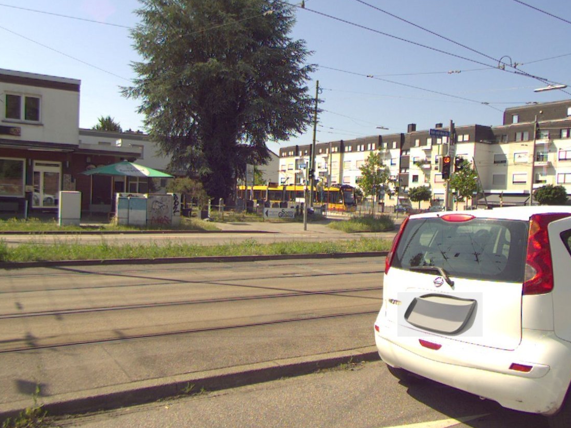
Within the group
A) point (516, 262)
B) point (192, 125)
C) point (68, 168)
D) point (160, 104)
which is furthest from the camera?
point (160, 104)

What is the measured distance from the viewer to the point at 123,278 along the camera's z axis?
8.65 meters

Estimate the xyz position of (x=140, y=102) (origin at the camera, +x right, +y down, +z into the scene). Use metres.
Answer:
(-11.08, -8.18, 38.22)

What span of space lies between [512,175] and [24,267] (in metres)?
72.1

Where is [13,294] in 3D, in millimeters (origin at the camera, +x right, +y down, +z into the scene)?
(-3827, 1083, 6956)

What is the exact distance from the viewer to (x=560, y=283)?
337cm

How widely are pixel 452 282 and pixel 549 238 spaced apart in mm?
664

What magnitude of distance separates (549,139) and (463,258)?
72565 millimetres

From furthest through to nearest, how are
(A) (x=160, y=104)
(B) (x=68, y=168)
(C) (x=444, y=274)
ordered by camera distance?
1. (A) (x=160, y=104)
2. (B) (x=68, y=168)
3. (C) (x=444, y=274)

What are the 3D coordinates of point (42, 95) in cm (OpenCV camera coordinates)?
(-1236, -575, 2511)

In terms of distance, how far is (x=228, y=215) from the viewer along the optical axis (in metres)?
28.6

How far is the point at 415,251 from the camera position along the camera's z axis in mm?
4298

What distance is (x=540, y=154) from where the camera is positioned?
223ft

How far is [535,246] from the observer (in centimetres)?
340

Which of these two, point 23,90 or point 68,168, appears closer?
point 23,90

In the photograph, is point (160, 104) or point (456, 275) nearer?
point (456, 275)

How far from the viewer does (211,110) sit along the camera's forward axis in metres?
37.8

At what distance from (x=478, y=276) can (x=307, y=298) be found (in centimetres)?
450

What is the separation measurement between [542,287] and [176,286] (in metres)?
5.89

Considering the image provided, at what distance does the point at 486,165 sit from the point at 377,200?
1604 centimetres

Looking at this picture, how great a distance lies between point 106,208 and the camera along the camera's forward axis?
80.1 ft

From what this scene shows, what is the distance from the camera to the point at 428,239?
4.30m

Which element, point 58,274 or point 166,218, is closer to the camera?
point 58,274
